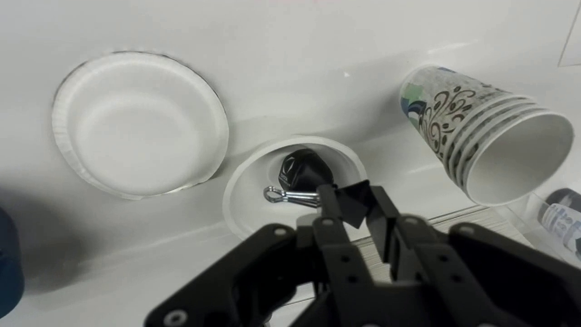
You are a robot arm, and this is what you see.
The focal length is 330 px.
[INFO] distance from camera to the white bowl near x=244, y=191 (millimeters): 372
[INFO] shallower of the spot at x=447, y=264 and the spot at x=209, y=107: spot at x=447, y=264
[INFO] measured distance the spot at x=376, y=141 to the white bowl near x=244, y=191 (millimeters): 162
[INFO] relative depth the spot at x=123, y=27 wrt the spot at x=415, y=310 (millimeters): 182
